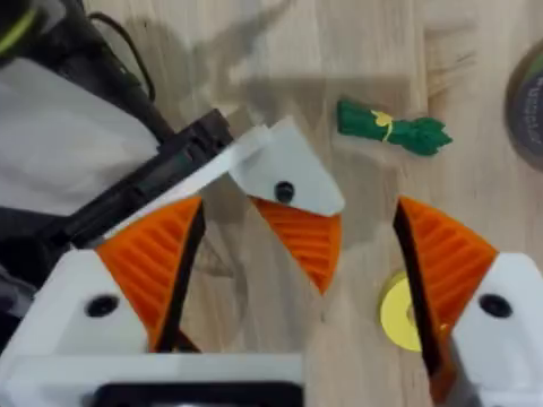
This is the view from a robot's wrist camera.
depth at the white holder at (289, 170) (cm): 20.8
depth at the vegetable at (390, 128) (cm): 35.8
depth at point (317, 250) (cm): 23.1
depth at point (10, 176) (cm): 15.5
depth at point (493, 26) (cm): 35.5
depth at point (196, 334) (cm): 44.2
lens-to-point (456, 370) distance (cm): 10.9
